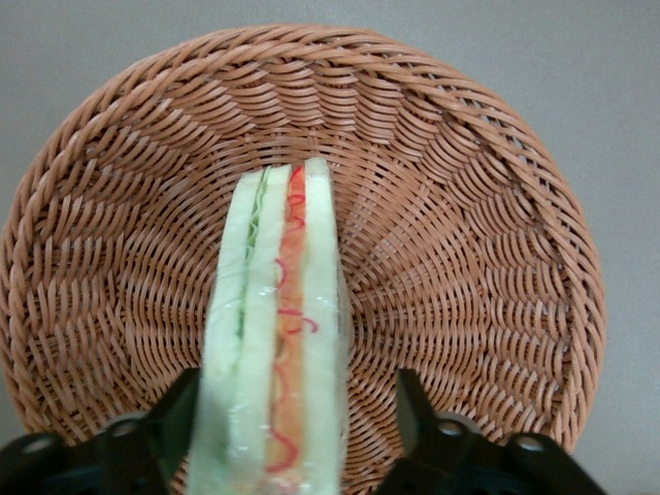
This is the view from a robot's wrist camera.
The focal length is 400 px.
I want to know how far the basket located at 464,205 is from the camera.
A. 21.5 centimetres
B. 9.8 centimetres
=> A
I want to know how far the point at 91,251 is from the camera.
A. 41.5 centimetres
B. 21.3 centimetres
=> B
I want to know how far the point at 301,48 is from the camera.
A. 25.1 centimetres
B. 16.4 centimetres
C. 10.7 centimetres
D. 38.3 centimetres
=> B
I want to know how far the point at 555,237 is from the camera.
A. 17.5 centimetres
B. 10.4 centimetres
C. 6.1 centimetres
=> A
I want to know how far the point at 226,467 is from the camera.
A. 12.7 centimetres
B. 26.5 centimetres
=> A
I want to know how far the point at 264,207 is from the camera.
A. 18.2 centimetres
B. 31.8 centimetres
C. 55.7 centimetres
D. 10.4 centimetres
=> A
